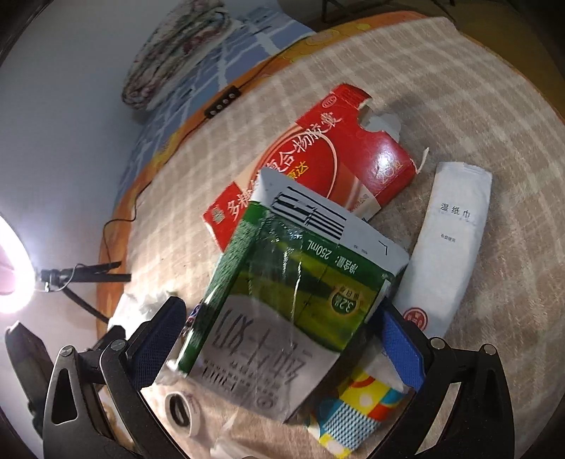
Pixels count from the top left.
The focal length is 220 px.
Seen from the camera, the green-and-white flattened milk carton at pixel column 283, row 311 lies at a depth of 3.7 inches.
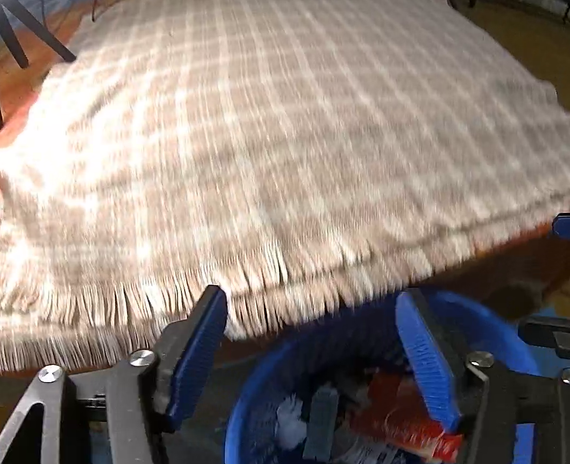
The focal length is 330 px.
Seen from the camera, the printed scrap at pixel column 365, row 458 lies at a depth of 12.1 inches.
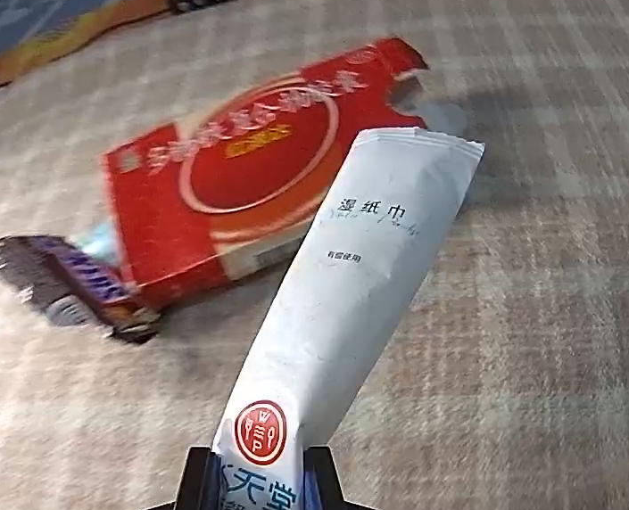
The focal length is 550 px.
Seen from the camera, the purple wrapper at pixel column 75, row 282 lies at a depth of 7.7 inches.
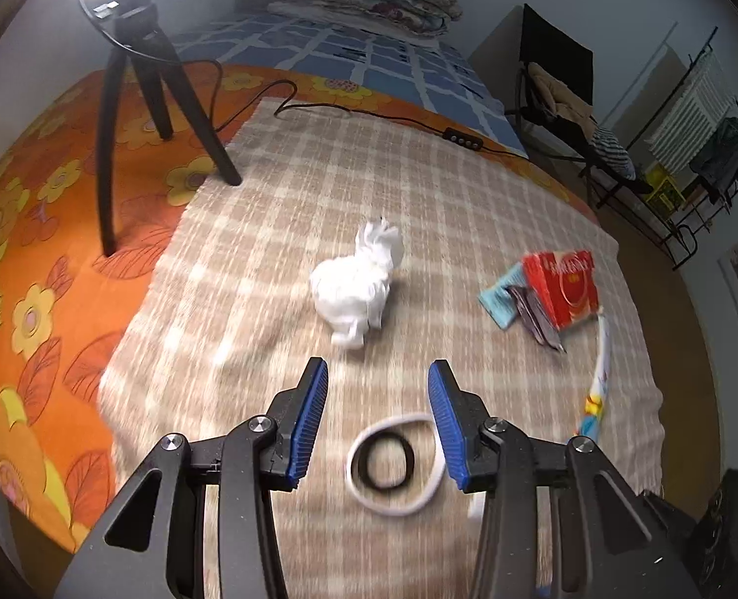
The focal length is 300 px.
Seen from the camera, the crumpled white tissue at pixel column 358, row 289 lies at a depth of 7.1 inches.
